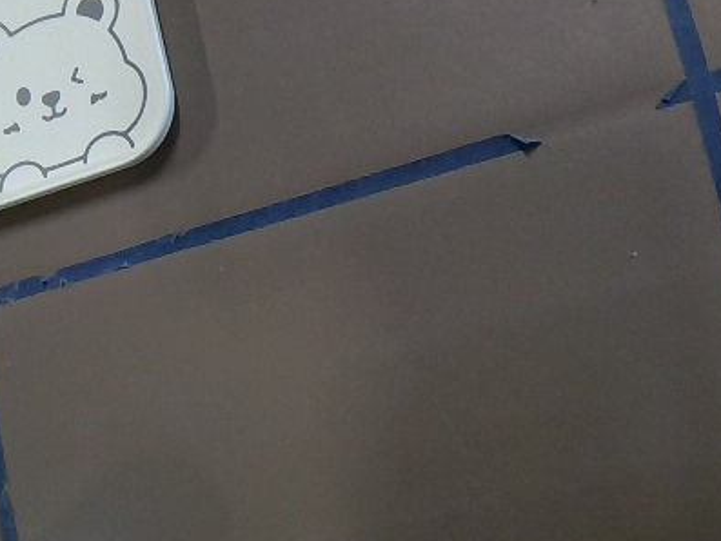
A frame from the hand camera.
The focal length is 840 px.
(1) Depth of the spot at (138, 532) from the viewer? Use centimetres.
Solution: ~43.2 cm.
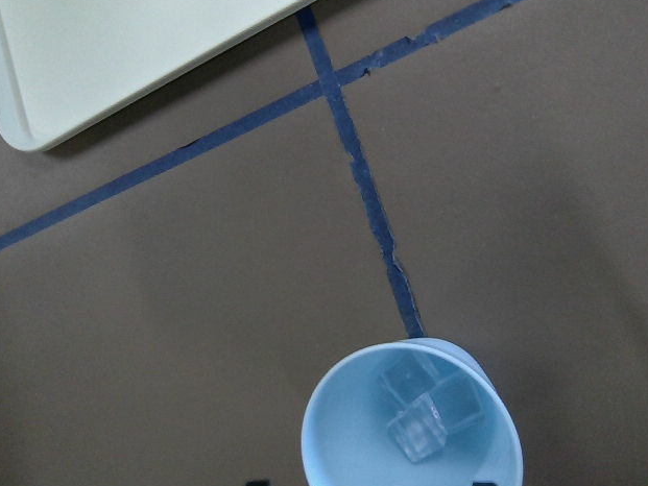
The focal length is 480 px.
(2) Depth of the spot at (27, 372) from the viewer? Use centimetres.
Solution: ~33.4 cm.
